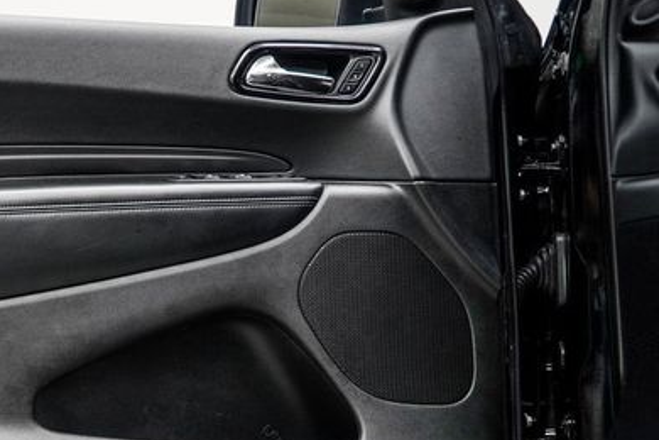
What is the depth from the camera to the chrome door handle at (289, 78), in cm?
244.0
